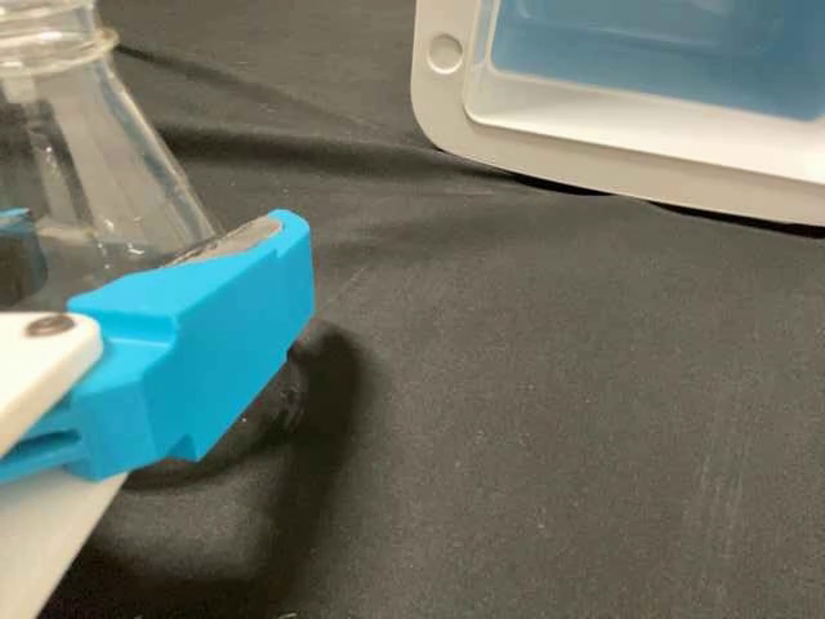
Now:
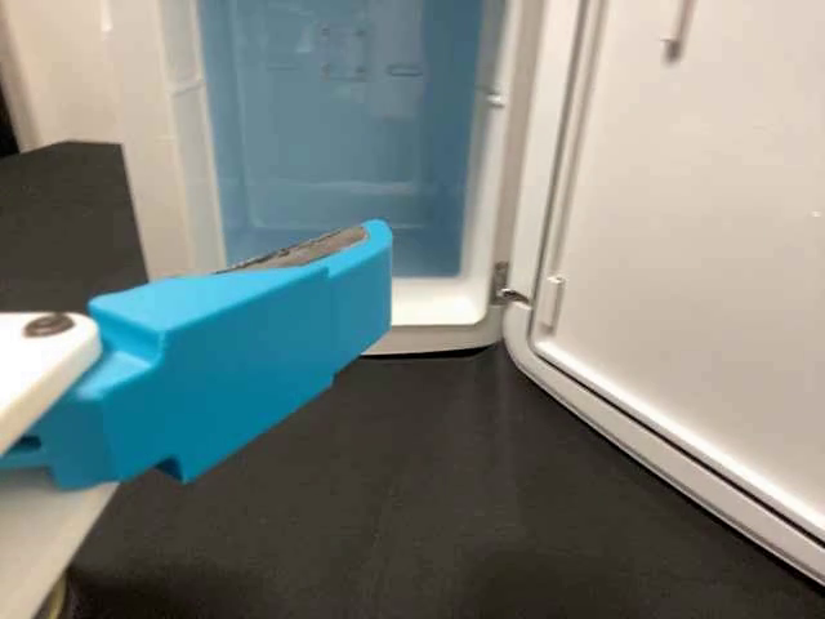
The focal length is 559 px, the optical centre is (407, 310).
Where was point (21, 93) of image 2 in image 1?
out of view
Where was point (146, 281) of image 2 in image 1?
[381, 65]
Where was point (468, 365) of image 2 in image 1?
[823, 249]
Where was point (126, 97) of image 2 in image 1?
out of view
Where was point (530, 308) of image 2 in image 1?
out of view
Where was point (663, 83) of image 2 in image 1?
out of view
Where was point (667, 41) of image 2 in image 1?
out of view
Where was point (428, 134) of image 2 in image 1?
out of view
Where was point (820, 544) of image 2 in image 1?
out of view
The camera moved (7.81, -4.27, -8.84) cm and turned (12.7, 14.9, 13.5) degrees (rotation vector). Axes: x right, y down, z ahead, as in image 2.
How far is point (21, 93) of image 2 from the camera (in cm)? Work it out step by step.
In image 1: out of view, so can't triangulate
Depth ≈ 102.0 cm
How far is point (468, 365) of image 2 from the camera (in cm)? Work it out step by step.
In image 1: (823, 249)
Lens distortion: small
Without the rotation = (823, 249) rotated by (-12.7, -14.9, -13.5) degrees = (619, 307)
Disparity in x = 619 − 468 = 151 px
Pixels from centre = 619 − 407 = 212 px
Depth = (focal length × move right − pixels from centre × move ahead) ÷ disparity = (559 × 7.81 − 212 × (-8.84)) ÷ 151 = (4365.79 − (-1874.08)) ÷ 151 = 6239.87 ÷ 151 = 41.3 cm
